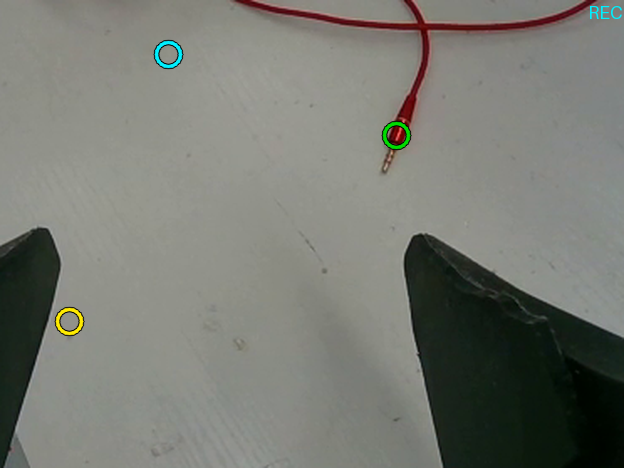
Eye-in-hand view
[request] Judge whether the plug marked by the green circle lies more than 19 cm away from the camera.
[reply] yes
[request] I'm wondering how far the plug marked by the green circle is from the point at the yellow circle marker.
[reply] ~17.4 cm
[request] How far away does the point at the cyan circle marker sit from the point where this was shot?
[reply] ~34.0 cm
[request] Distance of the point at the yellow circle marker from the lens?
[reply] ~30.3 cm
